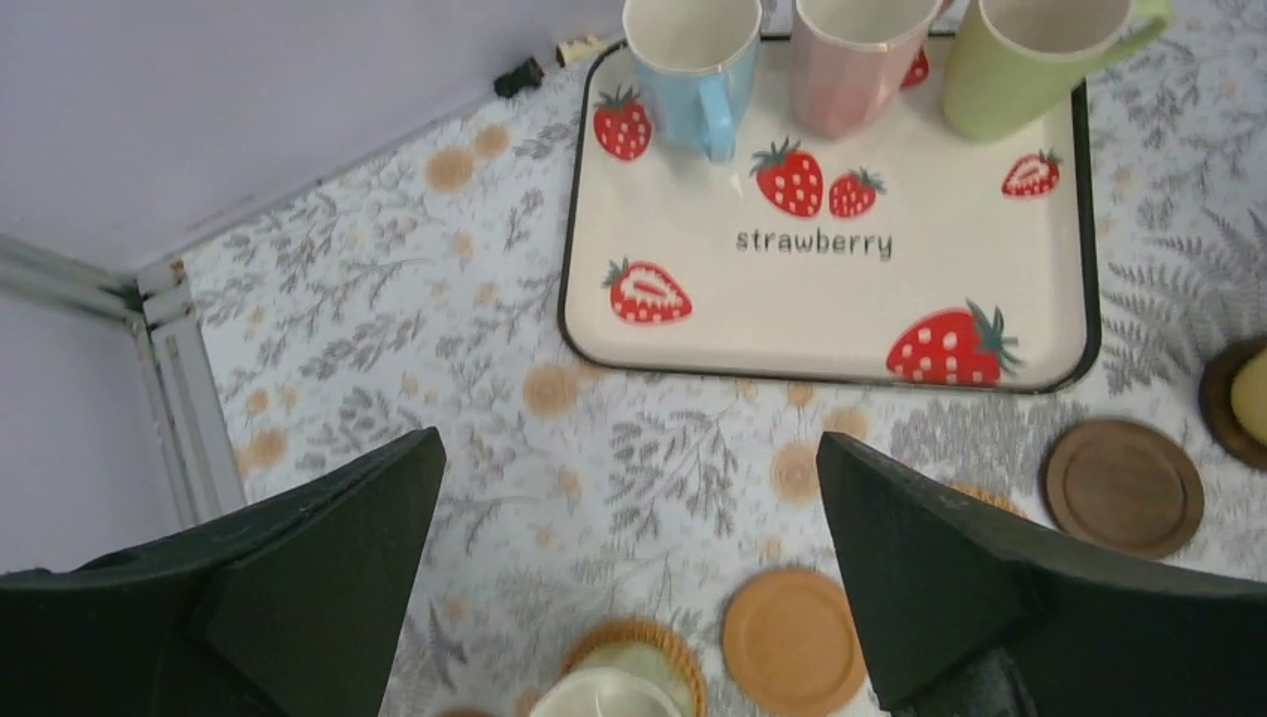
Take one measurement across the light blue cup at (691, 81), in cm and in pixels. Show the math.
Actual size ≈ 7.0 cm
Opposite edges: (638, 81), (752, 81)
Size in pixels = 752 - 638 = 114 px
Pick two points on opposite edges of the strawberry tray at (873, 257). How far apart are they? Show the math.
Actual size ≈ 36.1 cm
Opposite edges: (572, 190), (1092, 220)
Size in pixels = √((1092 - 572)² + (220 - 190)²) = 521 px
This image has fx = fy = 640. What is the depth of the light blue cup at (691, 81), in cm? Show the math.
Distance = focal length × actual size / size in pixels = 640 × 7.0 / 114 = 39.3 cm
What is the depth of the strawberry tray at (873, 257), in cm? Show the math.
Distance = focal length × actual size / size in pixels = 640 × 36.1 / 521 = 44.3 cm
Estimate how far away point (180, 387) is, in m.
0.525
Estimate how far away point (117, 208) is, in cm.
47.7
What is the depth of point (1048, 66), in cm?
35.9
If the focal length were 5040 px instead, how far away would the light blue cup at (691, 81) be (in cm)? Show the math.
Distance = focal length × actual size / size in pixels = 5040 × 7.0 / 114 = 309.5 cm
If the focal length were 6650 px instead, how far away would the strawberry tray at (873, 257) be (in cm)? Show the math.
Distance = focal length × actual size / size in pixels = 6650 × 36.1 / 521 = 460.8 cm
